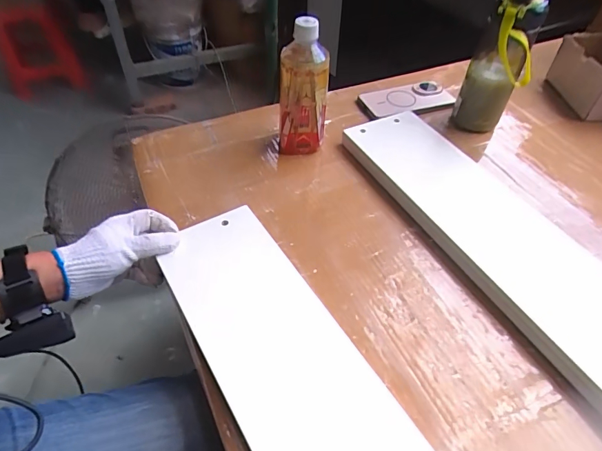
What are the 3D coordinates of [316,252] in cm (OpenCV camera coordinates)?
(1.8, 3.3, 50.6)

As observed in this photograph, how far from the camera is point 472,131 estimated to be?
69.1 centimetres

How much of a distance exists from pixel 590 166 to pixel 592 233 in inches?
6.15

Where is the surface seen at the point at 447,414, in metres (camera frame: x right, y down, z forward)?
(0.136, 0.175, 0.386)

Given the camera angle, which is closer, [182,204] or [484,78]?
[182,204]

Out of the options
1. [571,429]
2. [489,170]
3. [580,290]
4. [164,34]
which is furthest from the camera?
[164,34]

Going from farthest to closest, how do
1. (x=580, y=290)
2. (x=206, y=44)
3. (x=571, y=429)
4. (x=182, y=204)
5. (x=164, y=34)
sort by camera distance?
1. (x=206, y=44)
2. (x=164, y=34)
3. (x=182, y=204)
4. (x=580, y=290)
5. (x=571, y=429)

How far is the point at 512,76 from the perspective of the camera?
621mm

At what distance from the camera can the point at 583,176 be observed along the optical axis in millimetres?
626

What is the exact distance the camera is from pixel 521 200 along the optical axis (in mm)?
576

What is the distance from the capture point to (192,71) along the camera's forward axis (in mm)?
2216

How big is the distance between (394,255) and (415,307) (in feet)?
0.245

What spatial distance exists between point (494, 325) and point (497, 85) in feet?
1.254

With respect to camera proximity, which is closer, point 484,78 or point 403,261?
point 403,261

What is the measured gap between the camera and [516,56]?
0.596 meters

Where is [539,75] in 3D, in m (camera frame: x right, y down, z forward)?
(0.484, -0.304, 0.849)

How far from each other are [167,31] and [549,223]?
6.681 ft

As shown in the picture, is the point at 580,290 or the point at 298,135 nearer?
the point at 580,290

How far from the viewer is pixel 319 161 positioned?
624mm

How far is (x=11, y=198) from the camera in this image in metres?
1.878

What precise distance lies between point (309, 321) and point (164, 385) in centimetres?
18.0

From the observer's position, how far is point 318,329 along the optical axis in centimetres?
43.9

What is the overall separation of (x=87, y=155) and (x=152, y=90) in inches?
48.06
